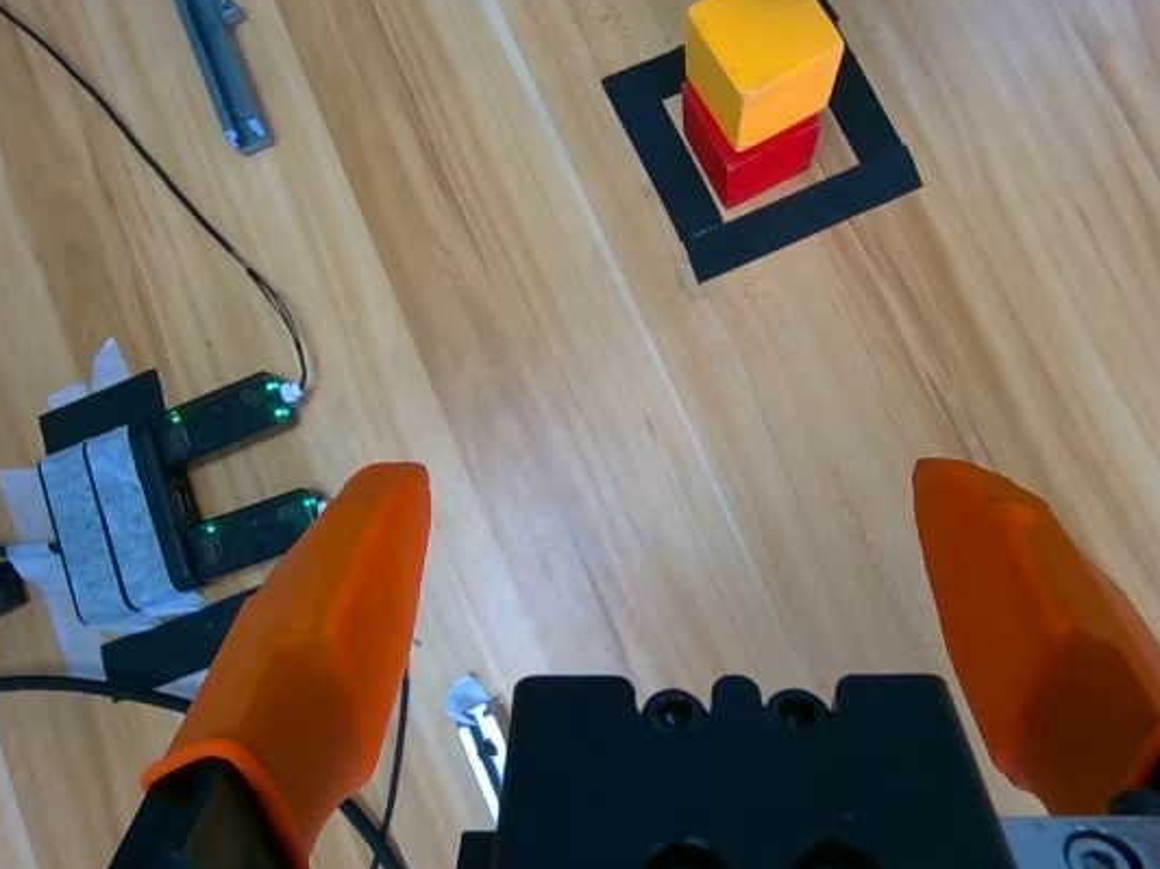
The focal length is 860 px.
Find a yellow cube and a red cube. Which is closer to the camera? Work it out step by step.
Yellow cube: pixel (762, 42), depth ~ 28.2 cm
Red cube: pixel (782, 157), depth ~ 33.4 cm
Compare the depths: 28.2 < 33.4
Closer: yellow cube
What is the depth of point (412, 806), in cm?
33.7
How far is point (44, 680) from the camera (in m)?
0.348
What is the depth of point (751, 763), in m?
0.074
